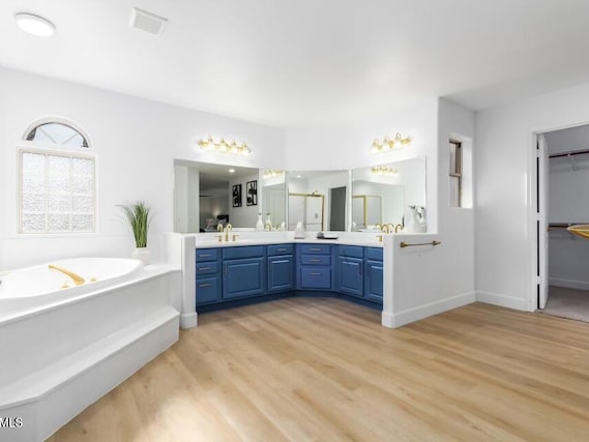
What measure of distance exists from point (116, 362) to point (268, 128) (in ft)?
11.9

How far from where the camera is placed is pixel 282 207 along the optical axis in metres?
4.71

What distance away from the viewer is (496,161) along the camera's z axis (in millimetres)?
4004

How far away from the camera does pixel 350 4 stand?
203cm

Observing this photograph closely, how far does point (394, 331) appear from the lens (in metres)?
3.06

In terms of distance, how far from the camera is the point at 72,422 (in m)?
1.60

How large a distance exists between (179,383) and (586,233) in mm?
2195

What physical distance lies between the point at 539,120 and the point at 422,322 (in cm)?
266

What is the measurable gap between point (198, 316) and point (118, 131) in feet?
7.40

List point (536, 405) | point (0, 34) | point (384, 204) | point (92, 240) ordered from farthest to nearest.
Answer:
point (384, 204)
point (92, 240)
point (0, 34)
point (536, 405)

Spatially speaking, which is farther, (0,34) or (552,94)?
(552,94)

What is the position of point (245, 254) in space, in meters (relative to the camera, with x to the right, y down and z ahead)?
(-0.60, 0.41, 3.81)

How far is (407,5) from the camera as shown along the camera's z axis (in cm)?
206

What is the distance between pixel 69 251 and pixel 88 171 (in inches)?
34.5

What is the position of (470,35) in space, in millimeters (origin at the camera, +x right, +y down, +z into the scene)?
(1323, -1399, 2418)

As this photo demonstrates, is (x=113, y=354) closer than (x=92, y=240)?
Yes

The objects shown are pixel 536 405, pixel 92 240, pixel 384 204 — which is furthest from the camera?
pixel 384 204

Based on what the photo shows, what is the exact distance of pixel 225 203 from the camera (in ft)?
13.9

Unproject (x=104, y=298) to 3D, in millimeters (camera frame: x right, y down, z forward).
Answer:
(-1320, 537, 2097)

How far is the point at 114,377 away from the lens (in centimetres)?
196

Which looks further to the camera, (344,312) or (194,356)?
(344,312)

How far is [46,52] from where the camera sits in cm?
251

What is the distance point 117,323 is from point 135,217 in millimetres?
1500
